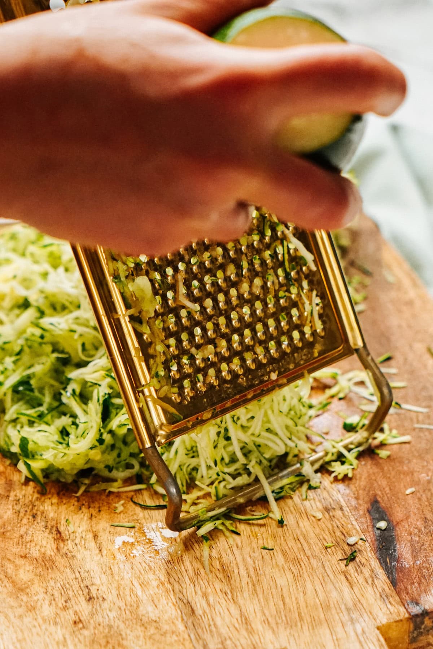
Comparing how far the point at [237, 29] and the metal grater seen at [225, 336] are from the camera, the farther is the metal grater seen at [225, 336].
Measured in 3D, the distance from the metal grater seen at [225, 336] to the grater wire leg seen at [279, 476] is 0.064 m.
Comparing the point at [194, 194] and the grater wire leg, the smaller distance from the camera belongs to the point at [194, 194].
